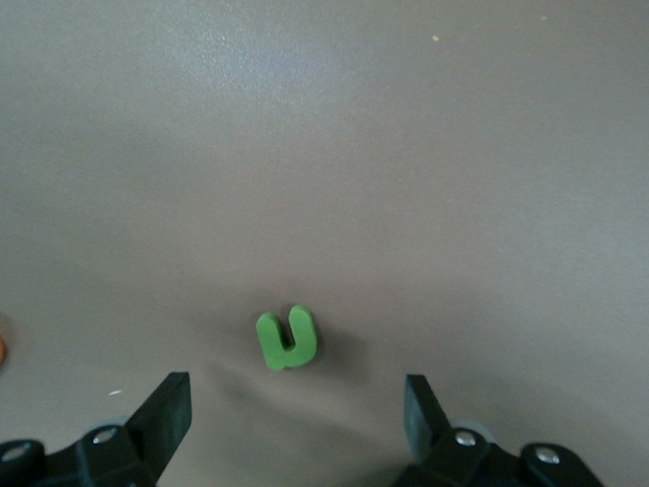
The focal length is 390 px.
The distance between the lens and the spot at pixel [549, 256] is 170 millimeters.
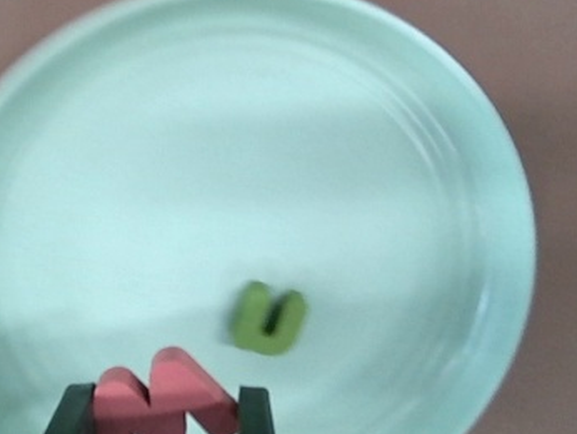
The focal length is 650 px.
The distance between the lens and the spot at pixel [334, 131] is 217 millimeters.
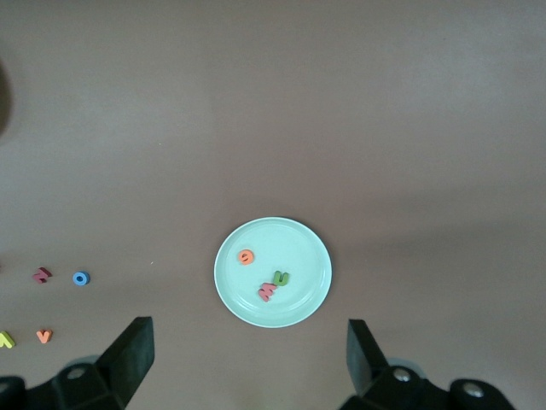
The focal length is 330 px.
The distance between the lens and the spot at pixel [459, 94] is 525 millimeters.
